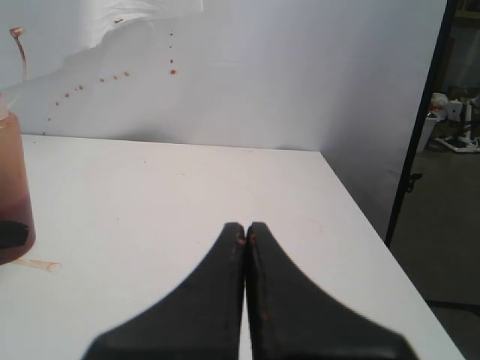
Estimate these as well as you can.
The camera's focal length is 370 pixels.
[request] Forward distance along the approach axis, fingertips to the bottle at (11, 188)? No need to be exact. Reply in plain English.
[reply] Approximately 19 centimetres.
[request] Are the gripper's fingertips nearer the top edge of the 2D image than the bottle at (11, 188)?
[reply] No.
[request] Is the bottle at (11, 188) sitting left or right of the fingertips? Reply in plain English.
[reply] The answer is left.
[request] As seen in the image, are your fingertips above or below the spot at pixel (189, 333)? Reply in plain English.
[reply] The fingertips appear above the spot at pixel (189, 333) in the image.
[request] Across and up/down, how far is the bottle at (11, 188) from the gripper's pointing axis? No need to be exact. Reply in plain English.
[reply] Move 19 centimetres to the left and 6 centimetres down.
